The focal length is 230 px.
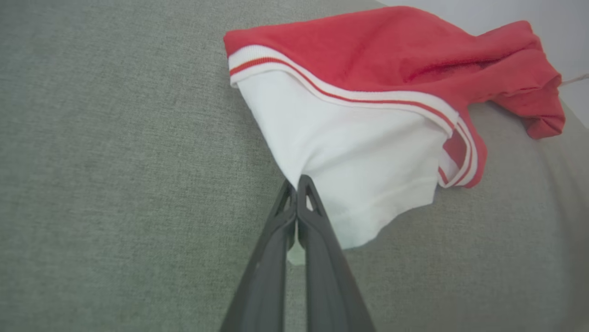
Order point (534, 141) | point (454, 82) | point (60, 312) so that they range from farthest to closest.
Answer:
point (534, 141), point (454, 82), point (60, 312)

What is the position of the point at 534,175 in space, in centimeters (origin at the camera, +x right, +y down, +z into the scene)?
(26.3, -0.1, 23.1)

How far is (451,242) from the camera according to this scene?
16.5 cm

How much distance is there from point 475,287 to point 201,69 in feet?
0.831

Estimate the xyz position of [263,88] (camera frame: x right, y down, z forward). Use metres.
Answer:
(-0.019, -0.053, 0.133)

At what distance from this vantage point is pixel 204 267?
0.117 meters

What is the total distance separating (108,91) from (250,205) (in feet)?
0.365

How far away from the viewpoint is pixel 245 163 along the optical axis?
0.139 meters

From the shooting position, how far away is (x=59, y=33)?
0.137m

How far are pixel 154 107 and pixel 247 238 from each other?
9.9cm

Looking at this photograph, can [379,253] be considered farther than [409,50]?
No

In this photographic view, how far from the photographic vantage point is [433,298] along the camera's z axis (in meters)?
0.146

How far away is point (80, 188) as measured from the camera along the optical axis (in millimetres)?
111

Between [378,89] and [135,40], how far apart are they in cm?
17.7

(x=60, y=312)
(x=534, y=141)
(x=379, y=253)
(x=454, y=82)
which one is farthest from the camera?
(x=534, y=141)

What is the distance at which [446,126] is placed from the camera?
156mm

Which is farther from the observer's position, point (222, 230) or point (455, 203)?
point (455, 203)

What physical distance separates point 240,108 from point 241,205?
0.220 ft

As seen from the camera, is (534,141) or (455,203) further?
(534,141)

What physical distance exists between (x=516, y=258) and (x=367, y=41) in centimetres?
22.1

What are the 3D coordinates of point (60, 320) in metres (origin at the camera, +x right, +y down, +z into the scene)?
(-0.107, 0.066, 0.093)

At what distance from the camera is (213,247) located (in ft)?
0.396

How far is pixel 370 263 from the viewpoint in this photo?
0.466ft
